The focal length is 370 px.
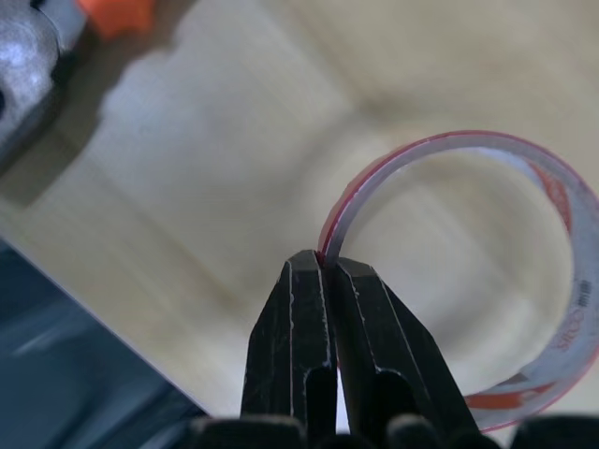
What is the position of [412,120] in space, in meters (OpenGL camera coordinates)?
(0.038, 0.034, -0.120)

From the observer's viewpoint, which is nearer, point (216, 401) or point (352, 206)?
point (352, 206)

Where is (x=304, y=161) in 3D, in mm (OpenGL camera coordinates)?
(3, 20, -118)

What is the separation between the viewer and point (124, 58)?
0.353 feet

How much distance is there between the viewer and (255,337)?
0.067 meters

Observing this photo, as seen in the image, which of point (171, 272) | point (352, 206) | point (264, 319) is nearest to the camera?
point (264, 319)

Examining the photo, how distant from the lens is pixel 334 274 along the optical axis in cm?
9.1

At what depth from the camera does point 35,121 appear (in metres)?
0.101

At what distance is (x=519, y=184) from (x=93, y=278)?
14.3 cm

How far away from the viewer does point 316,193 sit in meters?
0.120

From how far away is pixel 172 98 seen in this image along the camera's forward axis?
11.2 cm

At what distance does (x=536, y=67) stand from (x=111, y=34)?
0.139 meters

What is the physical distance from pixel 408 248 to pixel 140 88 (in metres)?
0.100

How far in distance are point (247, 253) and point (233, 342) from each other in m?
0.030

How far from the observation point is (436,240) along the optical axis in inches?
4.97

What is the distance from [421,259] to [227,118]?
80mm

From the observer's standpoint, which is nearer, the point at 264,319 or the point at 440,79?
the point at 264,319

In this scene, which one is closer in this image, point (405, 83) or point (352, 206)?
point (352, 206)

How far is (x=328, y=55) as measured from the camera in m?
0.116

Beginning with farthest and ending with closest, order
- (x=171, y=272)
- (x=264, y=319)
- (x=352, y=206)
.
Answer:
(x=171, y=272), (x=352, y=206), (x=264, y=319)

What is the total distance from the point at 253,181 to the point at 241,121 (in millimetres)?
19

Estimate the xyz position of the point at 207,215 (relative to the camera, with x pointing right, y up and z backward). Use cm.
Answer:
(-2.8, 0.3, -11.7)

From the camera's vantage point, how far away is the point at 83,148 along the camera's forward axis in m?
0.110
